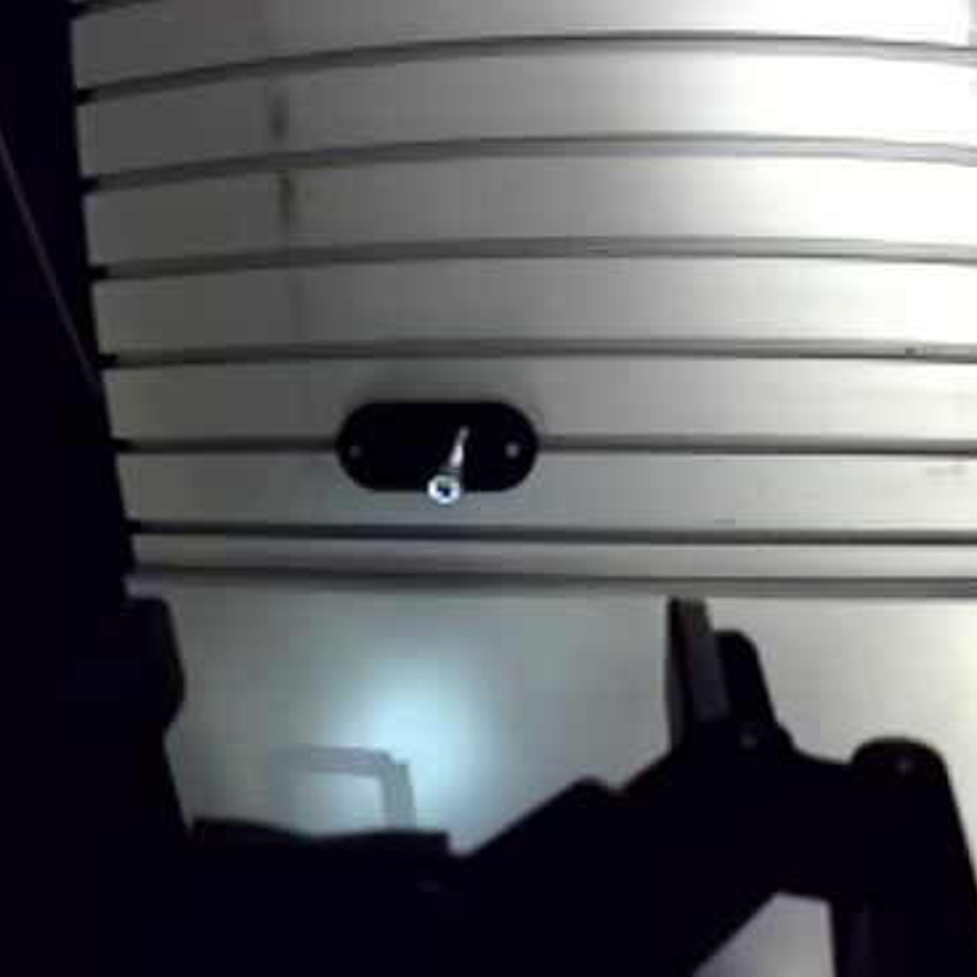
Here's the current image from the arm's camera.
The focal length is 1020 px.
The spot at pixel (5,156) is 0.017 m above the tabletop.
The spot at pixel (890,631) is 0.000 m above the tabletop.
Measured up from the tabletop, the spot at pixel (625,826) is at 0.410 m.
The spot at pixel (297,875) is 0.418 m above the tabletop.
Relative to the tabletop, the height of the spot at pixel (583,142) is 0.000 m.
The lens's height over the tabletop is 0.496 m.
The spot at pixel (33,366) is 0.021 m above the tabletop.
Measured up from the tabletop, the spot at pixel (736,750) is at 0.390 m.
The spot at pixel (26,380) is 0.027 m above the tabletop.
